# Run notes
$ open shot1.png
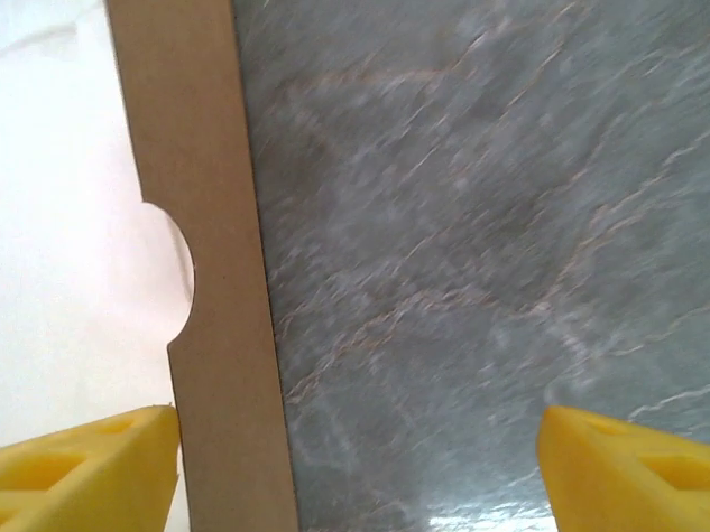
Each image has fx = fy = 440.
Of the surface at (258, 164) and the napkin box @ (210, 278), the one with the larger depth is the surface at (258, 164).
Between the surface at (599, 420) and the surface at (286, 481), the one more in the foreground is the surface at (599, 420).
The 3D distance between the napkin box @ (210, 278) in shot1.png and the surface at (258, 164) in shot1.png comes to 4.5 cm.
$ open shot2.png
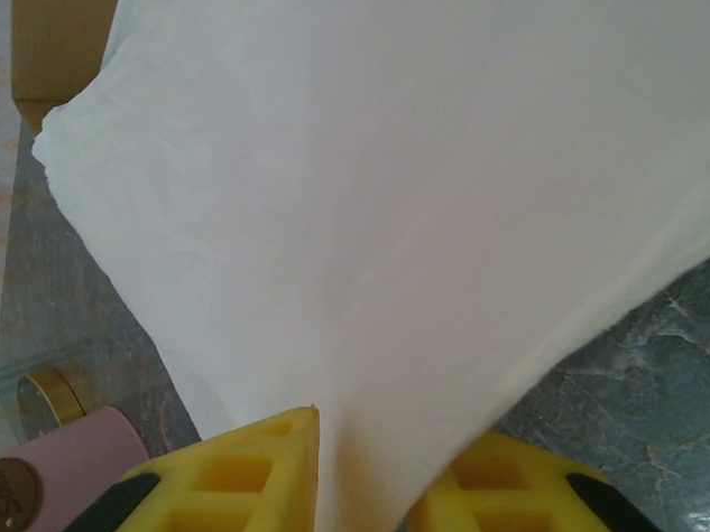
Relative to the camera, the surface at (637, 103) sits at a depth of 10.5 cm.
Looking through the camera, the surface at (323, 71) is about 15.5 cm away.
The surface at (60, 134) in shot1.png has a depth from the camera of 13.5 cm.
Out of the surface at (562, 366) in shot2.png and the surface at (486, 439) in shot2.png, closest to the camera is the surface at (486, 439) in shot2.png.
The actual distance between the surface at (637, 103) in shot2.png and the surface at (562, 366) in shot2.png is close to 7.4 cm.
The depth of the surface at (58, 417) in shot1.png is 14.0 cm.
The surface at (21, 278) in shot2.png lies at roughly 44.6 cm from the camera.
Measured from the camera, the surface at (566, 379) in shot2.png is 13.0 cm away.
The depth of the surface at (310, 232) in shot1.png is 14.2 cm.
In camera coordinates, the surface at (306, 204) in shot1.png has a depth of 14.1 cm.
